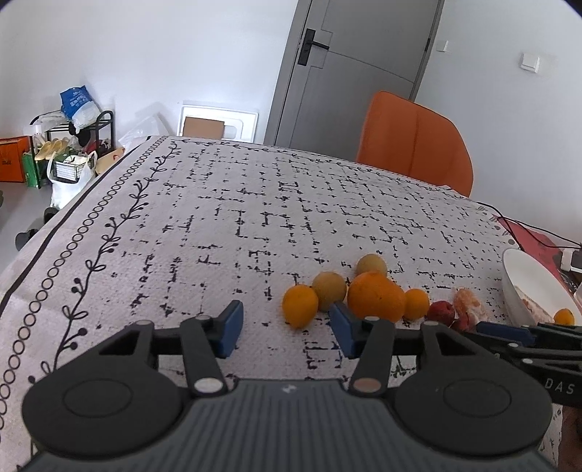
1. Which would the camera see as farther away: pixel <248, 173> or pixel <444, 263>?
Pixel <248, 173>
2. Can you tell how far pixel <110, 209> is from the camera?
0.215 m
3. What's the z-distance of pixel <234, 53> from the camera?
1.239 m
4. What's the depth of pixel <396, 268> in this frame?
0.247 m
5. What depth does the camera see pixel <123, 151> at?
1.334 m
6. what is distance between pixel <123, 151> and pixel <314, 398>
1.721 m
7. How far is pixel <314, 398> from where the picture was taken?
0.055 m
